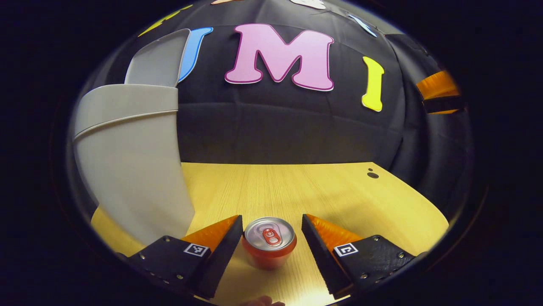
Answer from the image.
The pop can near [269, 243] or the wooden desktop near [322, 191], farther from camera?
wooden desktop
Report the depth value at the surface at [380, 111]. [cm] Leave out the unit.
43.5
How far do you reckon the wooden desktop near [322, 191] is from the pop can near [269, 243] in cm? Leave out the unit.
31.3
